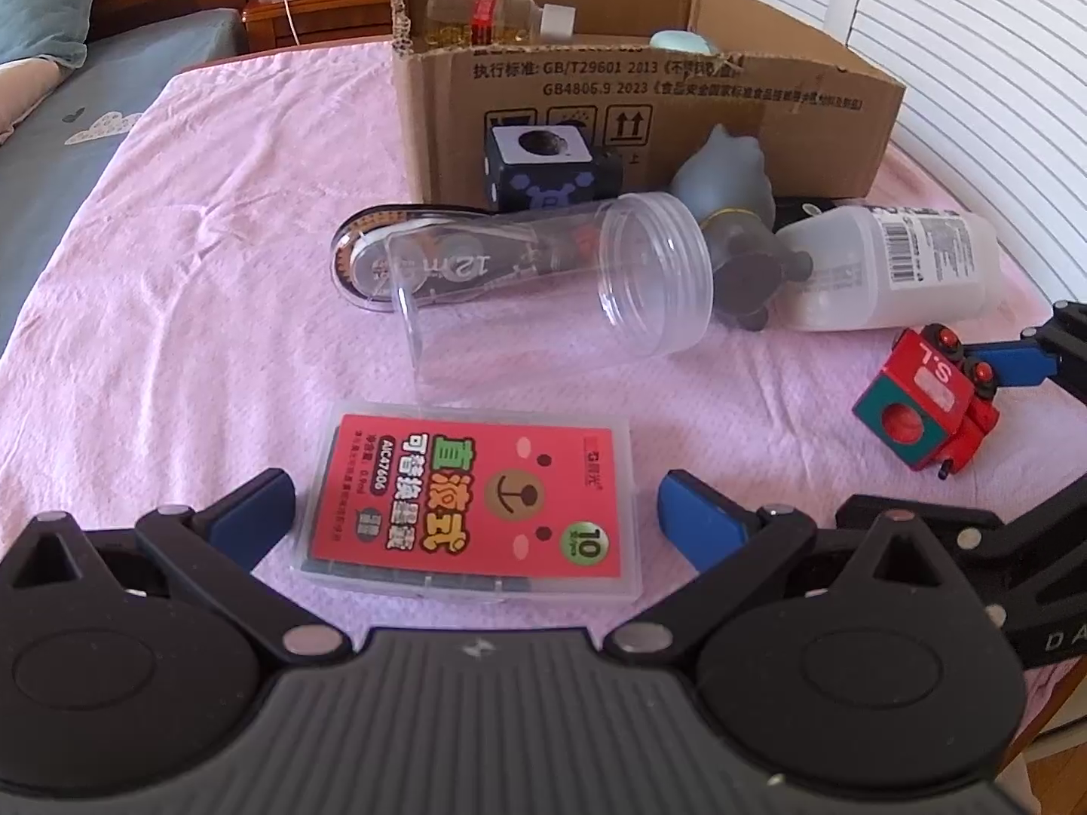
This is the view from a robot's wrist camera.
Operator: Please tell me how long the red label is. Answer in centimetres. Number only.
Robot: 7.8
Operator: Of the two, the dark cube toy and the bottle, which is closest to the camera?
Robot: dark cube toy
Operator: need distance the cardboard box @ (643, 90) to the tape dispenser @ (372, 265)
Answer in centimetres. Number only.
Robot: 12.3
